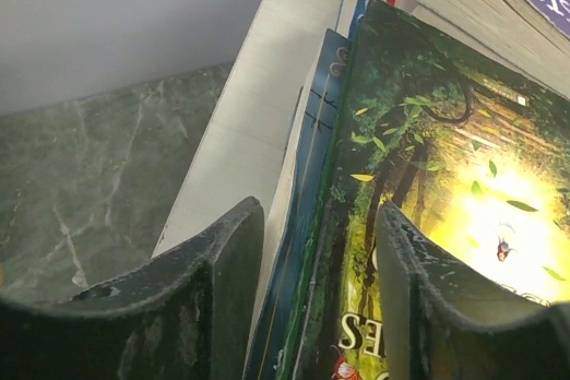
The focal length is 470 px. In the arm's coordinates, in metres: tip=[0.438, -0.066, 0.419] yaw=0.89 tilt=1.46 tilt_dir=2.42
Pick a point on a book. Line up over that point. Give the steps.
Book: pixel (463, 143)
Where the gripper would land: (319, 206)
Gap right in the image ≈ 0.055 m
Gap up in the image ≈ 0.034 m
Image right, in the arm's axes = (cos(yaw), sin(yaw)) = (cos(0.89), sin(0.89)) = (0.629, 0.777)
Image up, in the arm's axes = (-sin(yaw), cos(yaw)) = (-0.777, 0.629)
Move = gap right × image right + gap up × image up = 0.055 × (0.629, 0.777) + 0.034 × (-0.777, 0.629) = (0.008, 0.064) m
Goal = tip + move = (0.438, -0.066) + (0.008, 0.064) = (0.446, -0.002) m
Length of the move = √(0.008² + 0.064²) = 0.064 m
Already lined up (within 0.02 m)? 0.064 ≥ 0.02, so no
